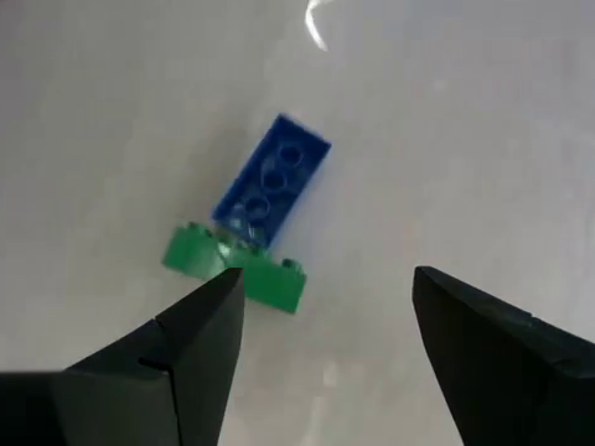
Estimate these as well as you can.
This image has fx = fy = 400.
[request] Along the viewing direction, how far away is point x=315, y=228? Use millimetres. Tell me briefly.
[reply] That's 220 mm.
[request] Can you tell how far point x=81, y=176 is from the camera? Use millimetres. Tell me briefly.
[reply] Roughly 213 mm.
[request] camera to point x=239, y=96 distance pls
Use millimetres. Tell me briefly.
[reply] Maybe 229 mm.
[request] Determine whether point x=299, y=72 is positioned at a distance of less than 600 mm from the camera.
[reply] yes
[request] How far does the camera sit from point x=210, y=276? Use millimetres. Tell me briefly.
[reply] It's roughly 189 mm from the lens.
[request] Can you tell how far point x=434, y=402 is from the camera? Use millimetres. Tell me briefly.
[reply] Looks like 212 mm.
